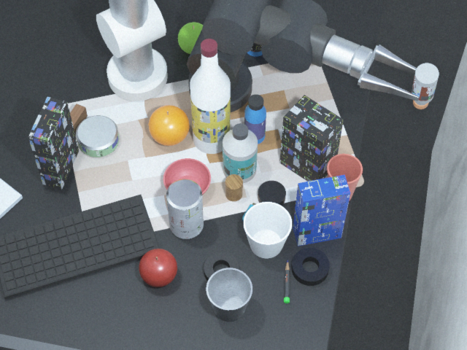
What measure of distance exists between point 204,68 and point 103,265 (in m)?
0.41

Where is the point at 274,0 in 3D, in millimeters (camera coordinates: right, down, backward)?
(92, -392, -2236)

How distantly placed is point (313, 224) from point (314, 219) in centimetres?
2.2

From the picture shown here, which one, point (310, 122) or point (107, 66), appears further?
point (107, 66)

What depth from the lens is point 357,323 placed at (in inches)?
105.07

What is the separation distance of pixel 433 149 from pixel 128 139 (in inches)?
46.63

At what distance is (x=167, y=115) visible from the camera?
6.489 feet

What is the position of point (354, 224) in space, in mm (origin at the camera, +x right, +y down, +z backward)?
(344, 140, -2826)

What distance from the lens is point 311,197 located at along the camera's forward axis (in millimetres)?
1769

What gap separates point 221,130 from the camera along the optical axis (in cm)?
195.8

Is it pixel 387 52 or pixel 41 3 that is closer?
pixel 387 52

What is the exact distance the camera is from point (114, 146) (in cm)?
201.3

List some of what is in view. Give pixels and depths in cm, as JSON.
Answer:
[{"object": "box", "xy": [320, 210], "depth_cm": 180.7}]

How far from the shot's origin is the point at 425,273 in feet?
8.31

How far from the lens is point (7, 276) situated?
6.094ft

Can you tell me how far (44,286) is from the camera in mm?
1859

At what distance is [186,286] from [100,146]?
1.114 ft

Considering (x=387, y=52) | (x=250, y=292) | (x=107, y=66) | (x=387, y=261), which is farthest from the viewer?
(x=387, y=261)
